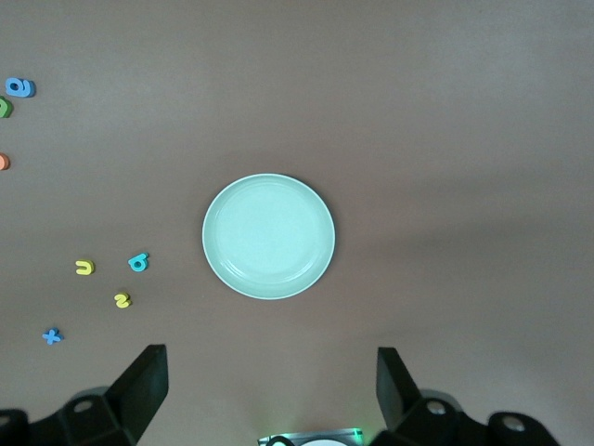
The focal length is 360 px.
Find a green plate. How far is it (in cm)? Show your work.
Pixel: (269, 227)
Edges: (202, 236), (334, 236)
Size in pixels = 334 - 202 = 132 px
Actual size ≈ 19.8 cm
Depth = focal length * actual size / size in pixels = 360 * 19.8 / 132 = 54.0 cm
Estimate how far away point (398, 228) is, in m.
0.56
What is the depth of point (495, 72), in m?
0.50
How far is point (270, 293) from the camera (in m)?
0.57
